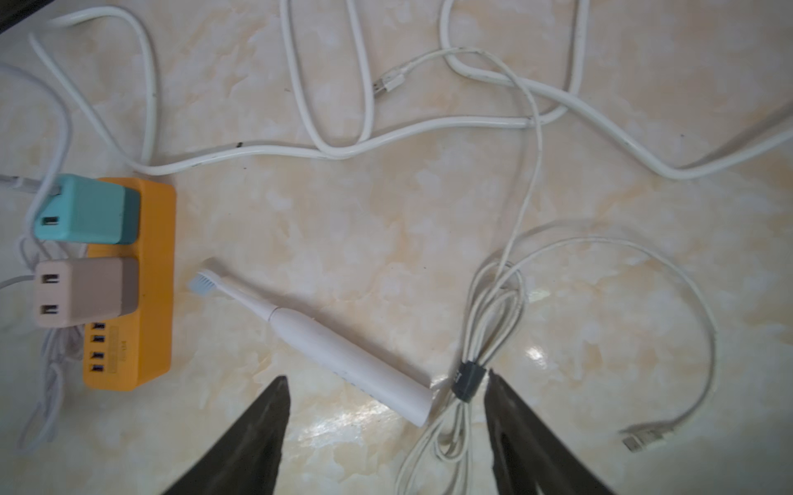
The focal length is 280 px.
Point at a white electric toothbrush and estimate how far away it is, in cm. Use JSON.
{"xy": [386, 384], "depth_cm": 19.9}
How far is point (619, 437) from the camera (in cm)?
20.1
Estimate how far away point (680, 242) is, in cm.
20.0
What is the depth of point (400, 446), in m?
0.219
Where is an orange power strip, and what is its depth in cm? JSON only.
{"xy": [128, 342], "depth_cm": 21.3}
